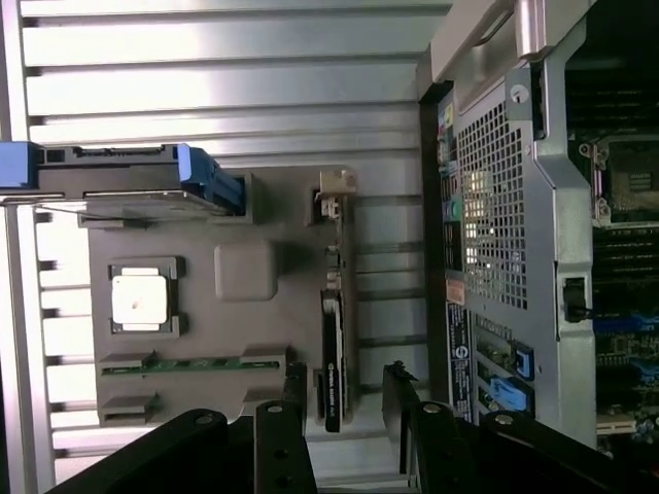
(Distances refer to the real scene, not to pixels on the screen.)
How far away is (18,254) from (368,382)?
314 mm

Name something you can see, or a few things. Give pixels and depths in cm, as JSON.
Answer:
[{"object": "gpu", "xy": [335, 340], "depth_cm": 26.2}]

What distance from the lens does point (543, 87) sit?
19.1cm

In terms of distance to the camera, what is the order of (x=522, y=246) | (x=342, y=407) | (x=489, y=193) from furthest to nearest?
(x=342, y=407) > (x=489, y=193) > (x=522, y=246)

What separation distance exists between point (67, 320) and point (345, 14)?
347 mm

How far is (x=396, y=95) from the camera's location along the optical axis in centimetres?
34.0

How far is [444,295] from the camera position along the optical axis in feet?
1.077

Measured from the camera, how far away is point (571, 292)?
0.582ft

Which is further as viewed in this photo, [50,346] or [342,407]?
[50,346]

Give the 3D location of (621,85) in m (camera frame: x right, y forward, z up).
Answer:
(0.237, 0.324, 0.134)

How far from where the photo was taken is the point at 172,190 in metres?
0.182

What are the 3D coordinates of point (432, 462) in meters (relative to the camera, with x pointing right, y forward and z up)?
(0.021, 0.081, -0.042)

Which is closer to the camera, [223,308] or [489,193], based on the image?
[489,193]

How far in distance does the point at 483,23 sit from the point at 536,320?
0.497ft

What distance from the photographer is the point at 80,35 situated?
1.091ft

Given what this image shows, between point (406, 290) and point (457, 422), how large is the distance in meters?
0.248

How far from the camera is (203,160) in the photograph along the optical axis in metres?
0.184

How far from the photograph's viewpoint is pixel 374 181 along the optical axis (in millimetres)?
342
